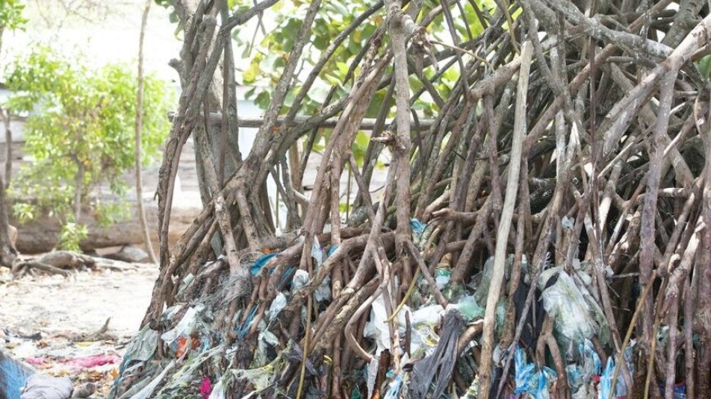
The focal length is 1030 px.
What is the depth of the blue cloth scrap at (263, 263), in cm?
480.5
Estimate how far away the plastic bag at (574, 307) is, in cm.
409.4
